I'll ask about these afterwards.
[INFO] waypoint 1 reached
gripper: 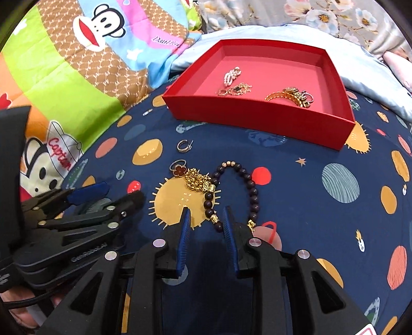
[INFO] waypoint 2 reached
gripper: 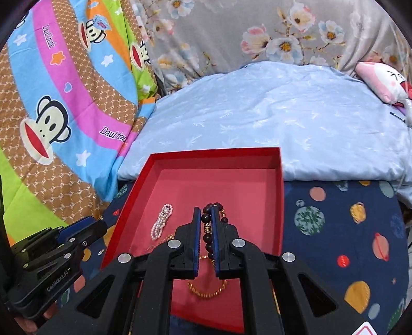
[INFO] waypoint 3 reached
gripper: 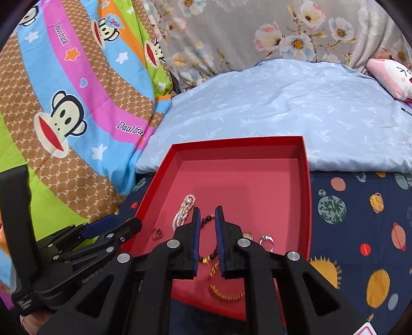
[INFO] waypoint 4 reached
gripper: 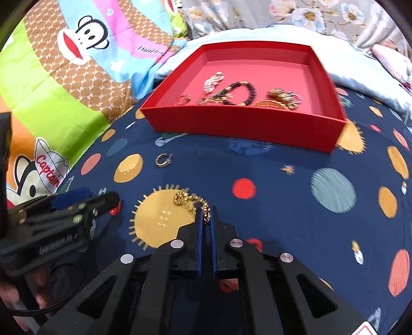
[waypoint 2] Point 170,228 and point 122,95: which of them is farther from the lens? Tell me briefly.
I'd go with point 122,95.

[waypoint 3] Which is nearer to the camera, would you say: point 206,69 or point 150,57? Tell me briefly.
Closer: point 150,57

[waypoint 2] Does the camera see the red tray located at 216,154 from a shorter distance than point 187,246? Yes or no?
No

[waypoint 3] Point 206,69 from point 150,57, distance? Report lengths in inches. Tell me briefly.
I'd say 15.0 inches.

